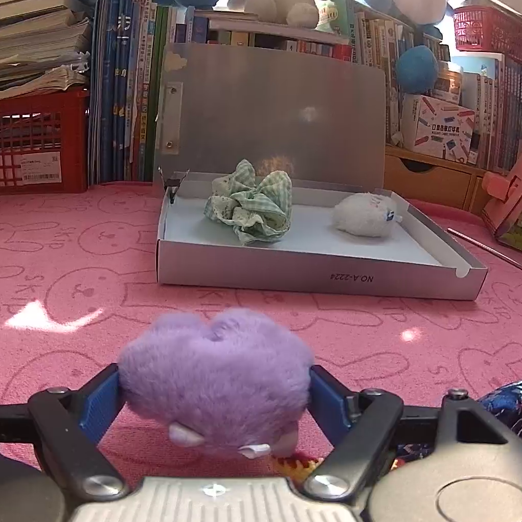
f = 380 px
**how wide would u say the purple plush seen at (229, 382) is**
6.8 cm

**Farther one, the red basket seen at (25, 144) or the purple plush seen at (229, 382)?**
the red basket

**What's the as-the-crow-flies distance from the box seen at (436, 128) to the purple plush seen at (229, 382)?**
58.1 cm

